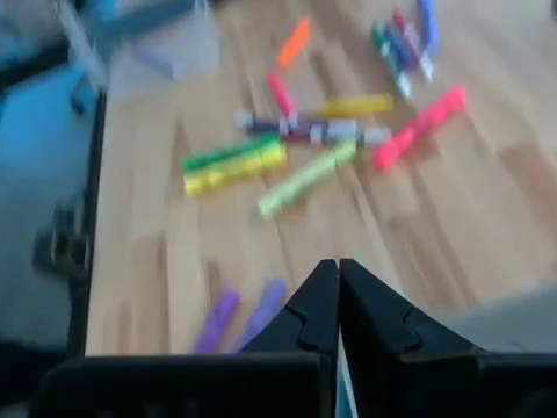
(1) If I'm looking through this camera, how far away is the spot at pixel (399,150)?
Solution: 37.5 cm
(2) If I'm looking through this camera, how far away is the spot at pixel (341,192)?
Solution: 38.3 cm
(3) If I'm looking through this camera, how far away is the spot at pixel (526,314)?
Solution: 26.8 cm
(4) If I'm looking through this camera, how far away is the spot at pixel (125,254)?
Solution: 43.6 cm
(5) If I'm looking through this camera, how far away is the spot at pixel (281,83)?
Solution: 49.8 cm
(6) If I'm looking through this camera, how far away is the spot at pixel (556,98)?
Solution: 35.4 cm
